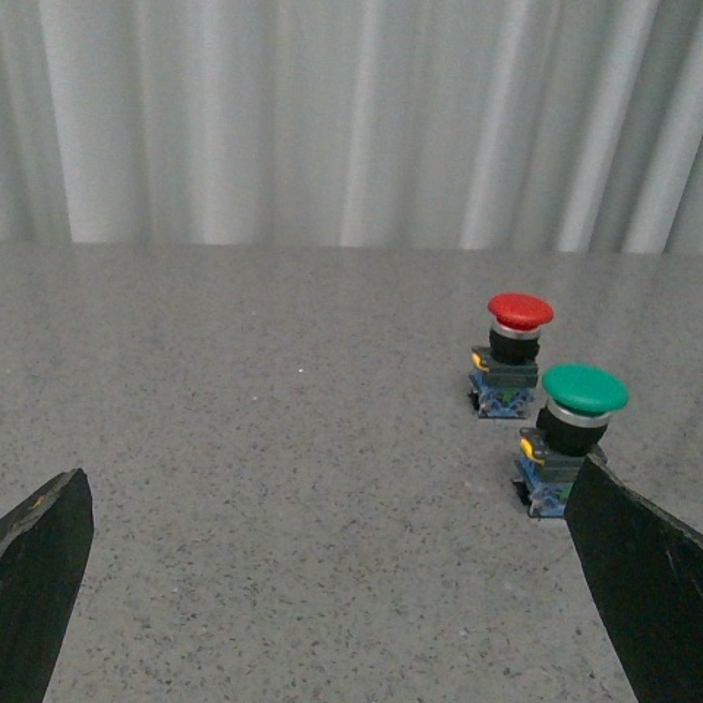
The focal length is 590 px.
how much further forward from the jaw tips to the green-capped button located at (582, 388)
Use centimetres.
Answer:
15.4
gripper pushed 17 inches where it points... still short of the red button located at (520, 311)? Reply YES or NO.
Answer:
NO.
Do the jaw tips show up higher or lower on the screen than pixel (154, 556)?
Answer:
Higher.
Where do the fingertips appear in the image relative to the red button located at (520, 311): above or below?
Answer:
Below.
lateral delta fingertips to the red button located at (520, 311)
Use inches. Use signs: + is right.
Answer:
5.6
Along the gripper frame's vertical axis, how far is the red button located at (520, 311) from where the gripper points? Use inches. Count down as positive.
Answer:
3.3
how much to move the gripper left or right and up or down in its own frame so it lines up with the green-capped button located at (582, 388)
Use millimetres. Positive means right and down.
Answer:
140, 84
